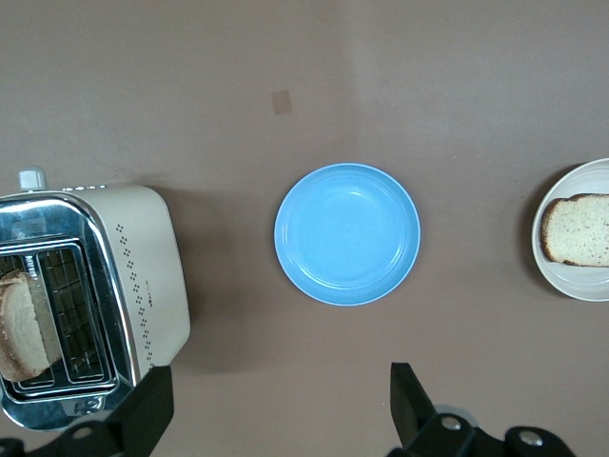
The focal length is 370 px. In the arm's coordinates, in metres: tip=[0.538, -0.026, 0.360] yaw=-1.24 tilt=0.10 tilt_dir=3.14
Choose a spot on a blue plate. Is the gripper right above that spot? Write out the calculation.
Blue plate: pixel (347, 228)
Where the gripper would land: (308, 229)
Gap right in the picture ≈ 0.054 m
Gap up in the picture ≈ 0.001 m
Picture right, in the arm's axes = (cos(yaw), sin(yaw)) = (cos(-1.24), sin(-1.24)) = (0.325, -0.946)
Picture up, in the arm's axes = (-sin(yaw), cos(yaw)) = (0.946, 0.325)
Move = gap right * picture right + gap up * picture up = 0.054 * (0.325, -0.946) + 0.001 * (0.946, 0.325) = (0.018, -0.051) m
Target = tip + move = (0.538, -0.026) + (0.018, -0.051) = (0.556, -0.077) m
Distance to move = sqrt(0.018^2 + (-0.051)^2) = 0.054 m
Lined up (within 0.02 m)? 0.054 >= 0.02, so no
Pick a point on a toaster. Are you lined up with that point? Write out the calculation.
Toaster: pixel (96, 245)
Where the gripper would land: (308, 229)
Gap right in the picture ≈ -0.198 m
Gap up in the picture ≈ 0.018 m (measured parallel to the ground, though from here the point appears below the landing spot)
Picture right, in the arm's axes = (cos(yaw), sin(yaw)) = (cos(-1.24), sin(-1.24)) = (0.325, -0.946)
Picture up, in the arm's axes = (-sin(yaw), cos(yaw)) = (0.946, 0.325)
Move = gap right * picture right + gap up * picture up = -0.198 * (0.325, -0.946) + 0.018 * (0.946, 0.325) = (-0.047, 0.193) m
Target = tip + move = (0.538, -0.026) + (-0.047, 0.193) = (0.491, 0.167) m
Distance to move = sqrt((-0.047)^2 + 0.193^2) = 0.199 m
Lined up (within 0.02 m)? 0.199 >= 0.02, so no
